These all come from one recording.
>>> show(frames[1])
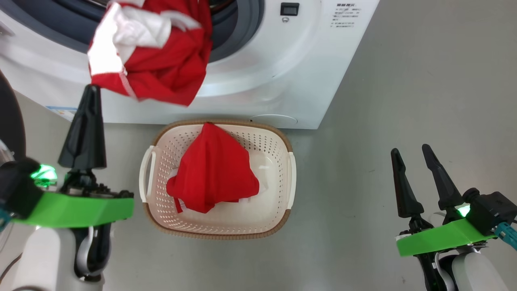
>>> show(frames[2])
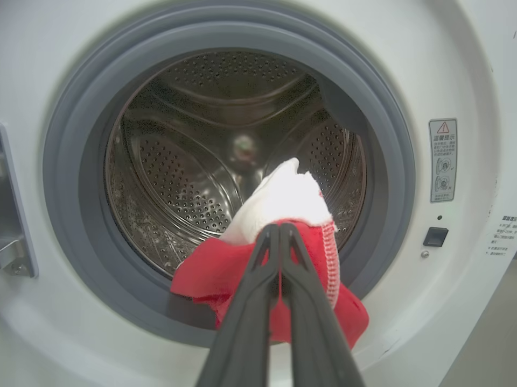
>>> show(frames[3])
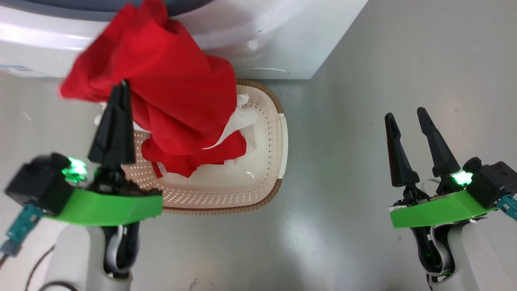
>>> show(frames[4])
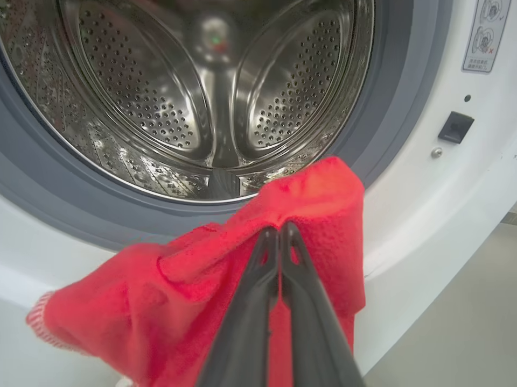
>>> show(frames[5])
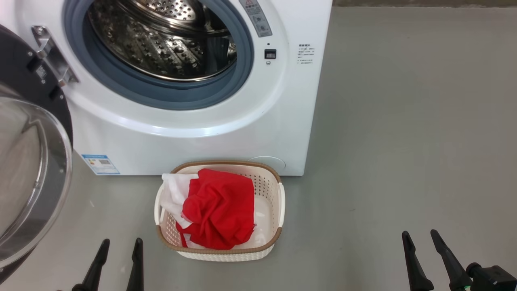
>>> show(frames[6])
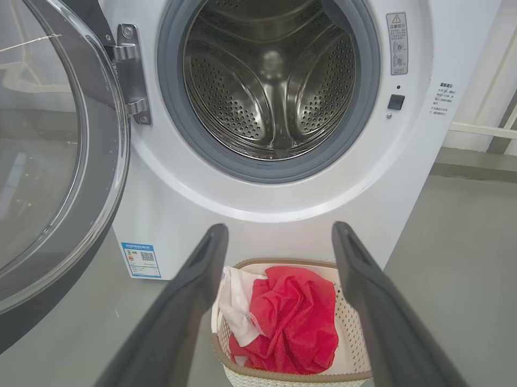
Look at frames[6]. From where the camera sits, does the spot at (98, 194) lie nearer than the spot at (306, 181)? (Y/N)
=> Y.
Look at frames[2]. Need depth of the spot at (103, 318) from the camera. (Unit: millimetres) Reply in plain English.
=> 275 mm.
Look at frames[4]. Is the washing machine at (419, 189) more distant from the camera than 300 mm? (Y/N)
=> N.
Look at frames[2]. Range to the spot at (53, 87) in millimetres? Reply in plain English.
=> Roughly 199 mm from the viewpoint.
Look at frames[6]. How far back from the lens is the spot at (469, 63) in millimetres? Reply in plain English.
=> Approximately 357 mm.
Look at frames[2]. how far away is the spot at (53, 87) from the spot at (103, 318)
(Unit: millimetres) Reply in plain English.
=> Estimated: 221 mm.
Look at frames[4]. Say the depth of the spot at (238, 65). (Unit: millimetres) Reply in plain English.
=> About 507 mm from the camera.
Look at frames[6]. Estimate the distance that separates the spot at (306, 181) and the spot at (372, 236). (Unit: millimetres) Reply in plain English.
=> The distance is about 189 mm.
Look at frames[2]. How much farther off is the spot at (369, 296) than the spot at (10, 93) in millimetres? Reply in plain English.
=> The spot at (369, 296) is farther by 84 mm.
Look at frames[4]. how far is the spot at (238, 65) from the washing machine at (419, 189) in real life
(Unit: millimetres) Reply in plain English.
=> Approximately 413 mm.
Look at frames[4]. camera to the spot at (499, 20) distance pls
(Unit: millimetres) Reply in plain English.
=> 156 mm.
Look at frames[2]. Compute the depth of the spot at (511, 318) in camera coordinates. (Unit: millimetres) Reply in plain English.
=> It's roughly 797 mm from the lens.
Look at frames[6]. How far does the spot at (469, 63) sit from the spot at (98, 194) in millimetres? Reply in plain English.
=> It's about 532 mm.
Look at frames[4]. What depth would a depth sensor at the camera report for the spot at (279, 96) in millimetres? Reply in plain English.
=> 518 mm or so.
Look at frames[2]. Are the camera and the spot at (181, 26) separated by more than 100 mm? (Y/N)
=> Y.
